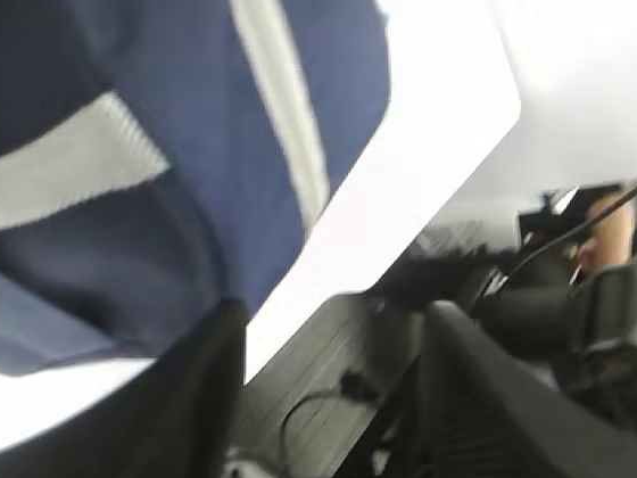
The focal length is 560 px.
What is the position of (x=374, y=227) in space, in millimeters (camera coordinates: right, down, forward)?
(47, -10, 470)

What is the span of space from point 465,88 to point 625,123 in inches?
9.21

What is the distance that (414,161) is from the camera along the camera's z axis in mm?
516

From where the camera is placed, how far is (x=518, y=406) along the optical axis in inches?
3.21

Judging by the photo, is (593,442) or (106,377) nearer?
(593,442)

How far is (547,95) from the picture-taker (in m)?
0.710

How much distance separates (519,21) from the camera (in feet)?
2.247

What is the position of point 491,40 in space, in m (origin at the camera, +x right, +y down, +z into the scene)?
(0.202, -0.231, 0.638)

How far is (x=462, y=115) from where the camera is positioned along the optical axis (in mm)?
578

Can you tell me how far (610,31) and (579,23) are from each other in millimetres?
35

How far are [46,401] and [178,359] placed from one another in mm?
248

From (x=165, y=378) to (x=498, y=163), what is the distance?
775mm

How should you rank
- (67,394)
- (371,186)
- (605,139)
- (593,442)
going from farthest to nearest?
(605,139)
(371,186)
(67,394)
(593,442)

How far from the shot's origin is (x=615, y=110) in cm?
67.4

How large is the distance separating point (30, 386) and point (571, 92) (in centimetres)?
66.4

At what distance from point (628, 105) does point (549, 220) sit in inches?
12.55

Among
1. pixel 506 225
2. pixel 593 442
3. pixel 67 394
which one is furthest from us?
pixel 506 225

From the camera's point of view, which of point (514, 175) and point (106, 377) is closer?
point (106, 377)

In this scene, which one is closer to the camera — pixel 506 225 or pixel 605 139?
pixel 605 139

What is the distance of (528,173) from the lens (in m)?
0.782

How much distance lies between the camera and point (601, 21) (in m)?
0.636

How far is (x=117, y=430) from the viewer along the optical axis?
0.250ft

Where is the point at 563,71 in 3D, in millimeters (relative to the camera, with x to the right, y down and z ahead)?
(305, -209, 686)
